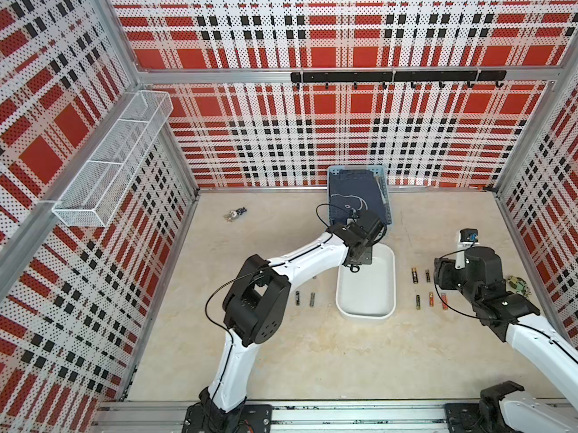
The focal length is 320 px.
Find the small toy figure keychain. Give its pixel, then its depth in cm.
(230, 216), 113.0 cm
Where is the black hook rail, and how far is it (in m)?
(471, 75), 0.901 m
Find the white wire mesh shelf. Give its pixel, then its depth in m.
(96, 193), 0.707 m
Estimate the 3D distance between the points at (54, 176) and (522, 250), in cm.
132.0
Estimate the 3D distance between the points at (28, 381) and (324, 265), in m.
0.58
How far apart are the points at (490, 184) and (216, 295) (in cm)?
114.0
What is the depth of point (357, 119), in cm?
106.2
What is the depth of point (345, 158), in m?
1.20
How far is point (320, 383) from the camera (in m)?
0.81
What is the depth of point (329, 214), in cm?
105.1
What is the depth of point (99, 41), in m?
0.79
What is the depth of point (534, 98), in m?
1.00
